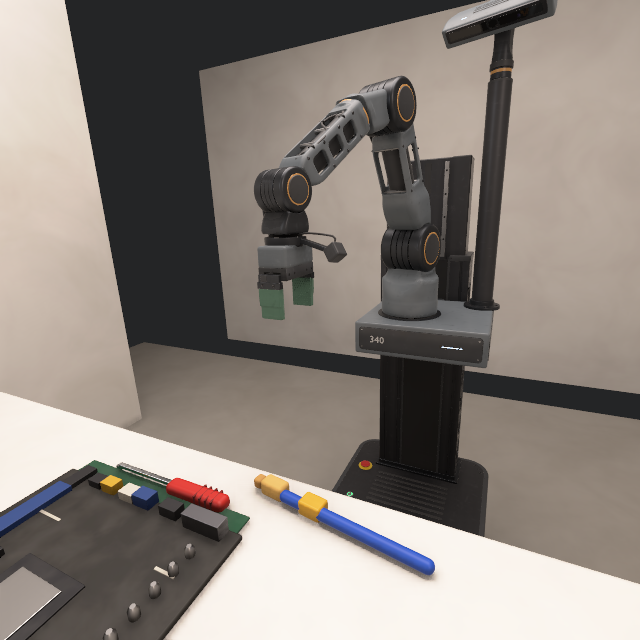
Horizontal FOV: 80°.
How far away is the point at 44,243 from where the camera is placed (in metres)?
1.65

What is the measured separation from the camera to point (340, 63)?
98.28 inches

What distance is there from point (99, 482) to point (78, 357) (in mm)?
1518

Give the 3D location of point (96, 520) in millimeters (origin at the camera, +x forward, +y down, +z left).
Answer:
(510, 269, 300)

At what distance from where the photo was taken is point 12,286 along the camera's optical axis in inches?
61.30

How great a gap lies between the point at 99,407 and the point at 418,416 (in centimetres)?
162.9

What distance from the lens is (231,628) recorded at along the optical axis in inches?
14.89

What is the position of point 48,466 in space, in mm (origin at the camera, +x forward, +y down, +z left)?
(639, 247, 457)

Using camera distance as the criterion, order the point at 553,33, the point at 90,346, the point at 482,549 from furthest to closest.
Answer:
the point at 553,33
the point at 90,346
the point at 482,549

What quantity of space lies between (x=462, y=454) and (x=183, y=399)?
1.66 meters

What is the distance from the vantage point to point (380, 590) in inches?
16.16

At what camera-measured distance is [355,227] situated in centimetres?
274.6

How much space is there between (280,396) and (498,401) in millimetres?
1314

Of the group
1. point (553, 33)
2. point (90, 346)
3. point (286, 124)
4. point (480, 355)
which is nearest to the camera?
point (480, 355)

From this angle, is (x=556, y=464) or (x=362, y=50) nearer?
(x=556, y=464)

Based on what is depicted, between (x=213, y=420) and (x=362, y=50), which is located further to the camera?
(x=362, y=50)

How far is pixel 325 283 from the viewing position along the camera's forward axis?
2.97 meters

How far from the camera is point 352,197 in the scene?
2.70 metres

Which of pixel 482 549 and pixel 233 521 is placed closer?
pixel 482 549

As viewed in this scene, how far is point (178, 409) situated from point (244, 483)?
1.88m

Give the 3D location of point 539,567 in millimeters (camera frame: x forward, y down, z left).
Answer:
(430, 280, -249)

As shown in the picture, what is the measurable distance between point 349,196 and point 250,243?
3.110ft

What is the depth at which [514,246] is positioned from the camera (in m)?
2.35
